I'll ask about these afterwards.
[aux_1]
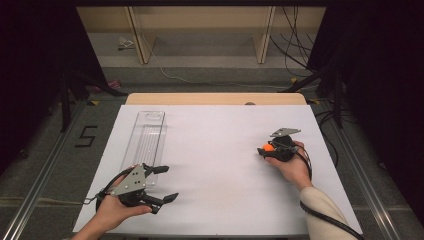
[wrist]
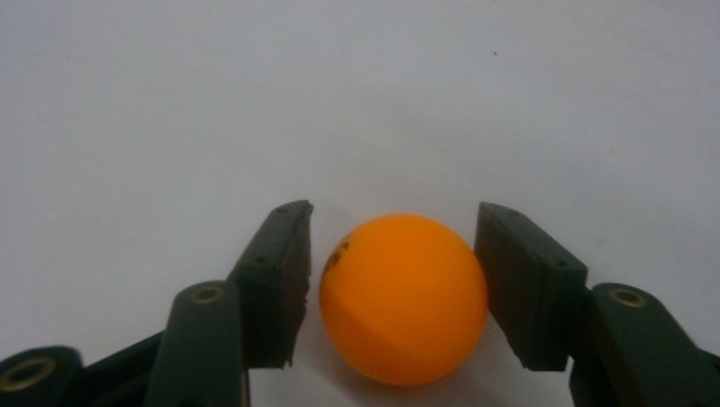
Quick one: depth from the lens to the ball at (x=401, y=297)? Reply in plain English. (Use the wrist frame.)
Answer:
About 3.0 in from the camera.
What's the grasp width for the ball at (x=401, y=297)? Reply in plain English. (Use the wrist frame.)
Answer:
It's about 1.5 in across.
